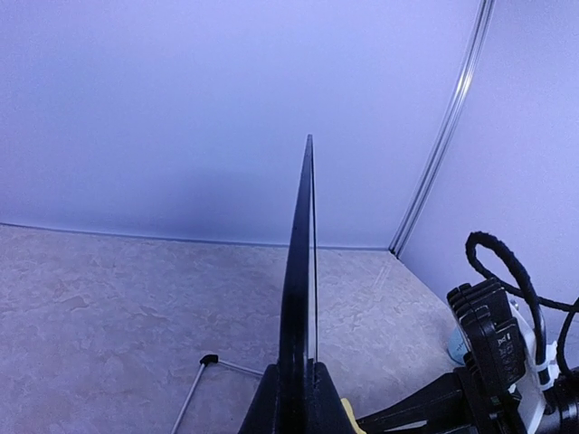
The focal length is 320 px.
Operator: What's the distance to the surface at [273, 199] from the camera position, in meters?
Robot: 0.707m.
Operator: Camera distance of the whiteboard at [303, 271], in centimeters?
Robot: 8.5cm.
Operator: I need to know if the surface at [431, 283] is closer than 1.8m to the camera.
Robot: Yes.
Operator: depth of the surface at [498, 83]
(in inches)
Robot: 26.5in.
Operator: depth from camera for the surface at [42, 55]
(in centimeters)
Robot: 38.0cm.
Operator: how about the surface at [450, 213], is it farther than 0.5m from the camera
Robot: Yes.
